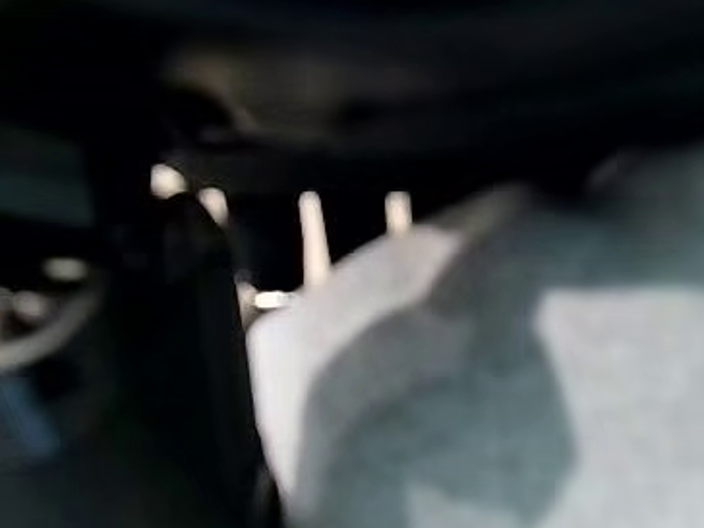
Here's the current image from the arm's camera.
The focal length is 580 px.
Input: Work out whether the surface at (575, 525) or the surface at (293, 513) is the more distant one.
a. the surface at (293, 513)
b. the surface at (575, 525)
Output: a
Input: Work out whether the surface at (18, 376) or the surface at (470, 472) is the more distant one.
a. the surface at (470, 472)
b. the surface at (18, 376)
Output: a
Input: Work out whether the surface at (101, 488) or the surface at (513, 441) is the more distant one.
a. the surface at (513, 441)
b. the surface at (101, 488)
Output: a
Input: Tell me how far into the scene the surface at (472, 370) sits, measured from the camera.
a. 163mm
b. 89mm
Output: b
Input: Calculate the distance from the surface at (293, 513) to the surface at (101, 488).
a. 42mm
b. 22mm
Output: a
